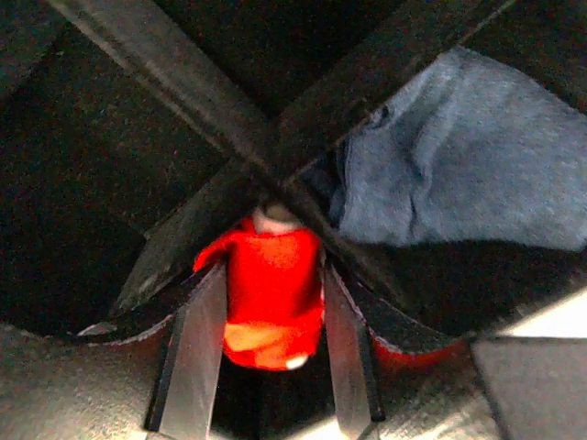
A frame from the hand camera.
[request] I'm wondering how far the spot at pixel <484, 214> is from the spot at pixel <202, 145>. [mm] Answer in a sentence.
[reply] I get 107 mm.
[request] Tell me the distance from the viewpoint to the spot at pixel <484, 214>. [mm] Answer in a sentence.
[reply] It's about 109 mm away.
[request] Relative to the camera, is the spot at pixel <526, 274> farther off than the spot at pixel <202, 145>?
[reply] no
